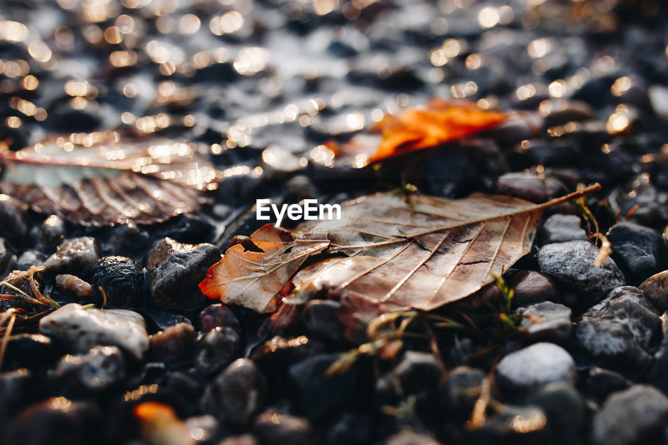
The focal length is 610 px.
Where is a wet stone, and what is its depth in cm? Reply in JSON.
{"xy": [97, 328], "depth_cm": 11.0}
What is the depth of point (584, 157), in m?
0.161
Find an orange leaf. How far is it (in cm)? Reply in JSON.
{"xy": [432, 126], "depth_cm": 15.3}
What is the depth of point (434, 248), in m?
0.123
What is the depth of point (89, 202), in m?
0.145
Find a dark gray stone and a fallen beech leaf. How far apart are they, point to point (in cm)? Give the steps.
Dark gray stone: at (579, 267), depth ≈ 12.1 cm
Fallen beech leaf: at (386, 250), depth ≈ 12.2 cm
Offset in the image plane ≈ 3.8 cm
Depth offset = 12.2 - 12.1 = 0.1 cm
Straight-line distance = √(offset in the image plane² + depth offset²) = √(3.8² + 0.1²) = 3.8 cm
